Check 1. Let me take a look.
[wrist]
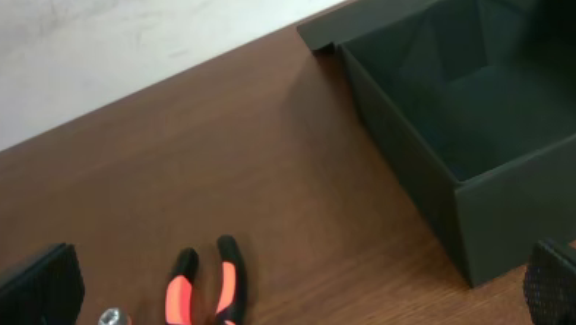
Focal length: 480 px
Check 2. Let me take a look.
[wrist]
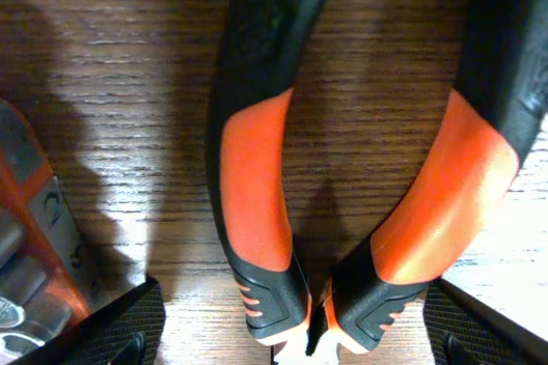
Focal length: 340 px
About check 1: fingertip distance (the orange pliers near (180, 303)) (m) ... 0.234
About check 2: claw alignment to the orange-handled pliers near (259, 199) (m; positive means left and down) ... 0.005, -0.044
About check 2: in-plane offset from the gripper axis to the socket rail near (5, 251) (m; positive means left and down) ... 0.056, -0.031
